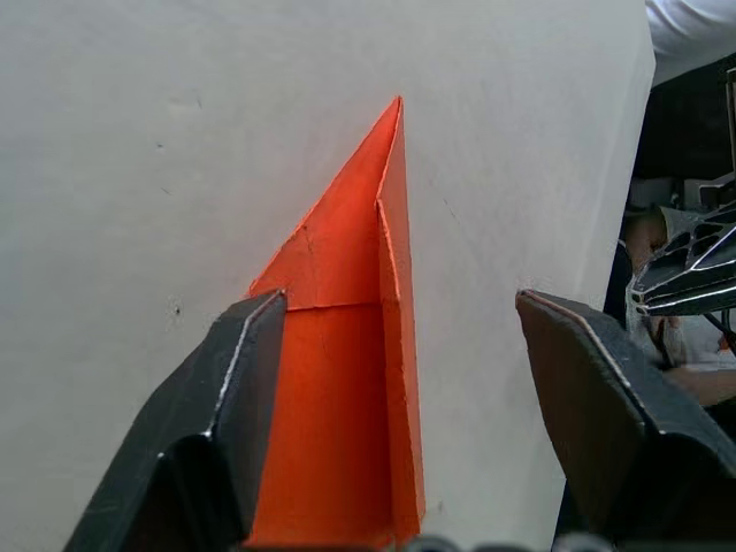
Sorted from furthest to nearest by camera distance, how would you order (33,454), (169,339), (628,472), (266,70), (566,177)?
1. (566,177)
2. (266,70)
3. (169,339)
4. (33,454)
5. (628,472)

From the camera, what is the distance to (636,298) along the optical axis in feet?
0.51

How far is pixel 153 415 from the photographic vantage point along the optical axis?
0.06m

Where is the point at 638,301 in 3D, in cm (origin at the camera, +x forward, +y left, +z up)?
(15.3, -9.2, -0.9)

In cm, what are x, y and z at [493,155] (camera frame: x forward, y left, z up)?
(22.9, -6.3, 6.0)

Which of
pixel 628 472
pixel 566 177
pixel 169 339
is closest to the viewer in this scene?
pixel 628 472

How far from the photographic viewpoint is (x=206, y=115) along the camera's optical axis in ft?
0.38

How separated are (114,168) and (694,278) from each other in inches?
6.71

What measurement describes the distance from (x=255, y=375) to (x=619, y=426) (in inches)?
2.17

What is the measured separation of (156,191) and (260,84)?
0.151ft

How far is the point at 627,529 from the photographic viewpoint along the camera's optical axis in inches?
2.56

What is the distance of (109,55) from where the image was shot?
10.0cm

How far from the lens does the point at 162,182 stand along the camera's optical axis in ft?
0.35

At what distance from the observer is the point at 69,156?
0.307ft

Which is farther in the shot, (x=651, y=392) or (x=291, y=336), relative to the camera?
(x=291, y=336)

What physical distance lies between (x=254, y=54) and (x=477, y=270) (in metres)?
0.13

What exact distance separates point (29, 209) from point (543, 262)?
24.7 centimetres

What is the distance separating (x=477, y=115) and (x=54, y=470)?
209 mm

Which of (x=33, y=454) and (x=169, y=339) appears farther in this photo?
(x=169, y=339)

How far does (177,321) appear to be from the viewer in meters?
0.11

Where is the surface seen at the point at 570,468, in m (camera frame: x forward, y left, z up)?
(0.076, -0.034, -0.033)

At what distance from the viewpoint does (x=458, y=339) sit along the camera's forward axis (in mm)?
198

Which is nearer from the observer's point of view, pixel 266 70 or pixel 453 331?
pixel 266 70
